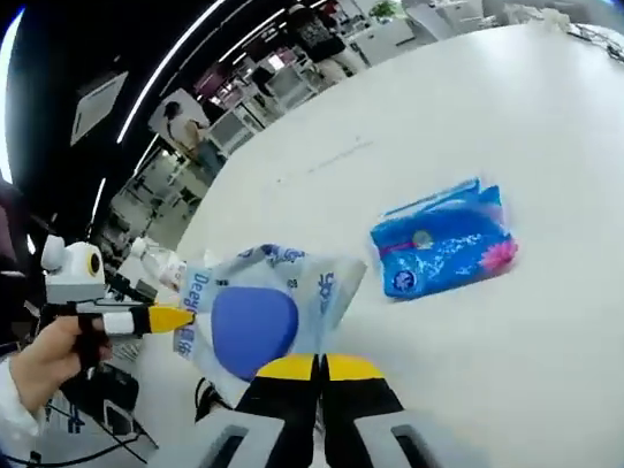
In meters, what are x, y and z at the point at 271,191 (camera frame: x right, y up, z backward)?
(-0.091, 0.095, -0.531)

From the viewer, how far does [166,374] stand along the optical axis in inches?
14.43

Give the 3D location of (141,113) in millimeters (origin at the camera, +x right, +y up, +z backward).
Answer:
(-3856, 2787, -3983)

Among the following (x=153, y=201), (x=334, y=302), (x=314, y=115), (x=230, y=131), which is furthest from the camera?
(x=153, y=201)

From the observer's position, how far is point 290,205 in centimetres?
43.5

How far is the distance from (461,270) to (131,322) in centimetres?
31.0

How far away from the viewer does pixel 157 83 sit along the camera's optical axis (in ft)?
11.964

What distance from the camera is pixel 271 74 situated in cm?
214.9

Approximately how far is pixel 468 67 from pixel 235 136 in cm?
268.7

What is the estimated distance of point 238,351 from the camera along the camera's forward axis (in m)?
0.161

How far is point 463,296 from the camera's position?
0.171 metres

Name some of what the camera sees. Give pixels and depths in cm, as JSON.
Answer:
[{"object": "small blue tissue packet", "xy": [444, 243], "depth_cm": 19.8}, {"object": "blue oval lid", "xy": [255, 317], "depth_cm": 15.8}]

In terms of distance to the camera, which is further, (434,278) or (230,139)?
(230,139)

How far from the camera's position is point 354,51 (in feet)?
7.124

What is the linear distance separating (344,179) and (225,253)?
0.950ft

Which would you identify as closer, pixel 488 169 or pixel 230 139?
pixel 488 169

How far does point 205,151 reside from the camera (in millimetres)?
2832

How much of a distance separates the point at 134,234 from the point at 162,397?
19.157 feet
